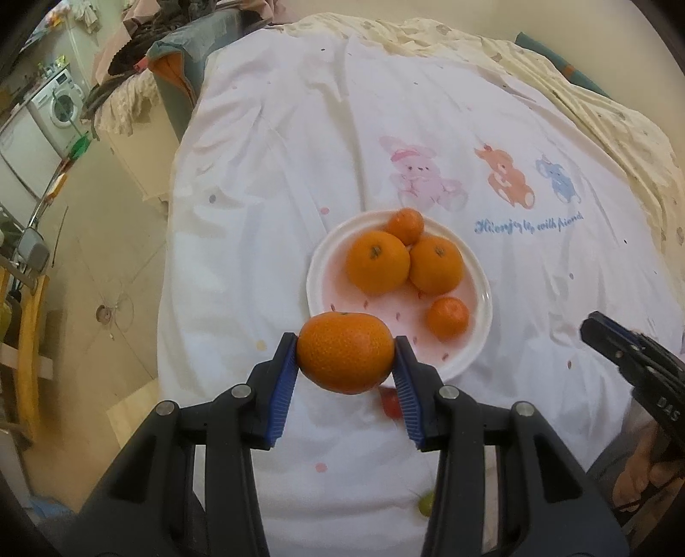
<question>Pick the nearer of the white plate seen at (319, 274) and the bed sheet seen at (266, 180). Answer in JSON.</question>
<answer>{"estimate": "white plate"}</answer>
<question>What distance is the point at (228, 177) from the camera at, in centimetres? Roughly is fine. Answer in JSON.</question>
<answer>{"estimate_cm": 29}</answer>
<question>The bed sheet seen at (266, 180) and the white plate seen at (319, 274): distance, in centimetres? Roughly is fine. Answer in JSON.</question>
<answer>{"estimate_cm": 14}</answer>
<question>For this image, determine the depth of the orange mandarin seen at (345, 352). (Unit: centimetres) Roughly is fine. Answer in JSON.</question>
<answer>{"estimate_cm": 10}</answer>
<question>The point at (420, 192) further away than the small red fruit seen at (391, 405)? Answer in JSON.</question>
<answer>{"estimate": true}</answer>
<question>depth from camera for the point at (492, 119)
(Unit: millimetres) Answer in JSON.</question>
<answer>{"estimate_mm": 441}</answer>
